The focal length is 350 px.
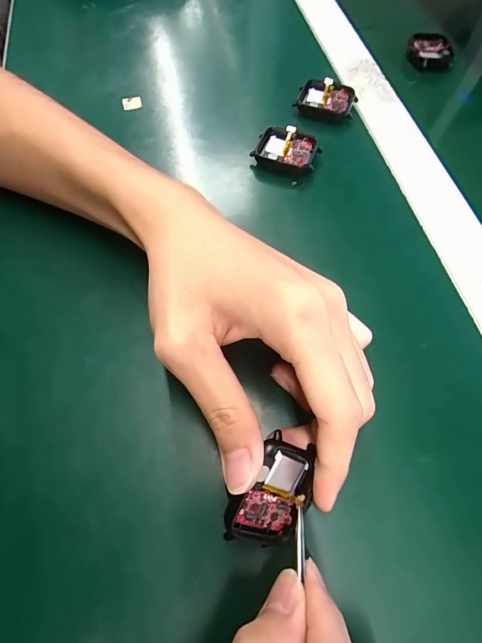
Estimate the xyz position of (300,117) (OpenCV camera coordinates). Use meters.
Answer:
(0.051, -0.172, 0.296)

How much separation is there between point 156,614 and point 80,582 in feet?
0.123

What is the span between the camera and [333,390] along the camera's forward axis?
0.141 m

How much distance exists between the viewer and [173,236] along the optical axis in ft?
0.571

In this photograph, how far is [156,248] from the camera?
0.567 feet

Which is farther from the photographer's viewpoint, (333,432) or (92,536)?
(92,536)

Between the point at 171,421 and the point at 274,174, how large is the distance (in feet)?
0.627

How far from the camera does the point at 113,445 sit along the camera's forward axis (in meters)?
0.184

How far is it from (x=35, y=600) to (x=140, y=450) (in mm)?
74

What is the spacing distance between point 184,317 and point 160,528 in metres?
0.106

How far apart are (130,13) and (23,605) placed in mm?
505

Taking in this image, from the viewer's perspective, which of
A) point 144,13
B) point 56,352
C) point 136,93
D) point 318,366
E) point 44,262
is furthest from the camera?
point 144,13

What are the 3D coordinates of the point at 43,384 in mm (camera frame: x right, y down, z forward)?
(-111, 35, 197)

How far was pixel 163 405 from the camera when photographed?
0.188 metres

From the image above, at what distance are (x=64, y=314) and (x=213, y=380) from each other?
122 mm

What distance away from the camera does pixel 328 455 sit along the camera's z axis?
5.77 inches

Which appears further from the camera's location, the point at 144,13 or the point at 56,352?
the point at 144,13

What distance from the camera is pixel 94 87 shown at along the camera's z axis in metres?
0.312

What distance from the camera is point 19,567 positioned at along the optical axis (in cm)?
16.2

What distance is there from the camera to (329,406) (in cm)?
14.2

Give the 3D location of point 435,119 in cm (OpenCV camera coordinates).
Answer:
(42.8, -44.3, 77.0)

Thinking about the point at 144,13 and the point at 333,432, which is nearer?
the point at 333,432

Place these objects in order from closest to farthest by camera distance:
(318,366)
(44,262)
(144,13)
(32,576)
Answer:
(318,366)
(32,576)
(44,262)
(144,13)
